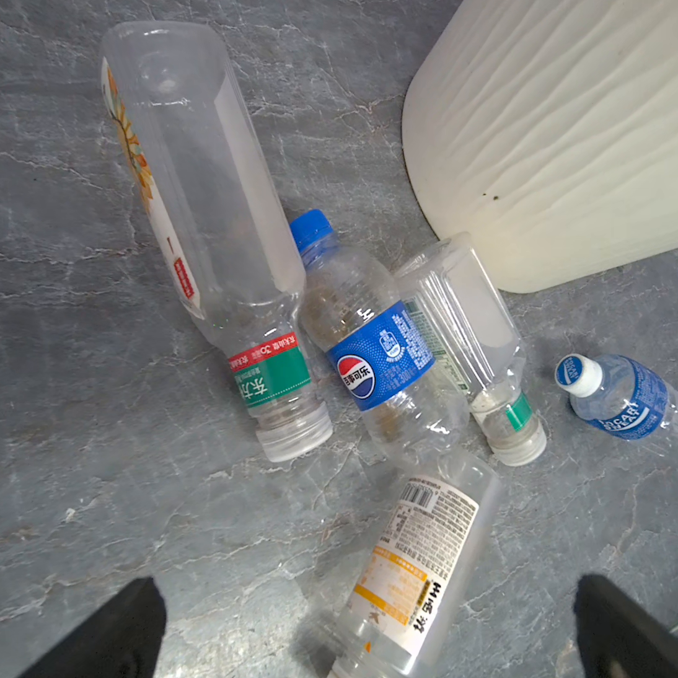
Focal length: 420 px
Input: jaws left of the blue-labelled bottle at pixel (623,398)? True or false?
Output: True.
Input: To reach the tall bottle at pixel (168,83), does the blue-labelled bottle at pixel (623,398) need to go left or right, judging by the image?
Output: left
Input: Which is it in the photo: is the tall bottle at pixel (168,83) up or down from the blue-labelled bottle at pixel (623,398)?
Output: up
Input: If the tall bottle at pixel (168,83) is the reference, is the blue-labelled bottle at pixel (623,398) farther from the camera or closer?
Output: farther
